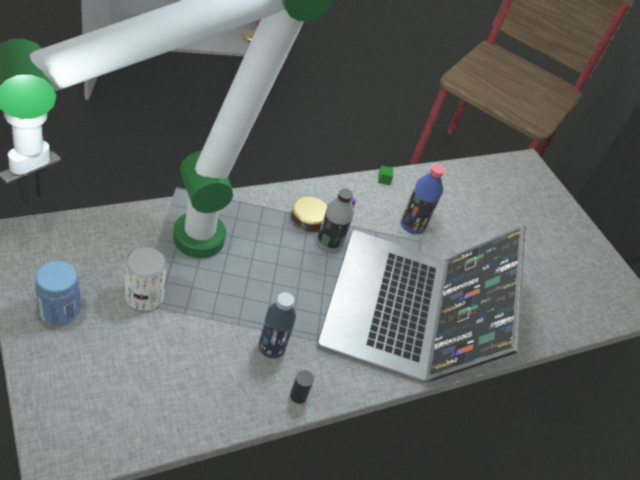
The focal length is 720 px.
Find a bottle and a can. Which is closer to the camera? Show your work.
Bottle: pixel (336, 222), depth ~ 152.4 cm
Can: pixel (145, 278), depth ~ 131.4 cm
Comparison: 131.4 < 152.4
Closer: can
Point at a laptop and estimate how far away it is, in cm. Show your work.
Location: (426, 306)
Edge pixels: (328, 308), (520, 301)
Apparent span = sqrt((520 - 328)**2 + (308 - 301)**2) = 192 px
True span ~ 37.9 cm
Distance from the camera = focal length * true span / apparent span = 720 * 37.9 / 192 = 142.1 cm
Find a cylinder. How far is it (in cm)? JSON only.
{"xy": [301, 386], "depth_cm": 128.7}
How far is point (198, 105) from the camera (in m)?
2.93
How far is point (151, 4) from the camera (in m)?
3.22
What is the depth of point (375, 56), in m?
3.45
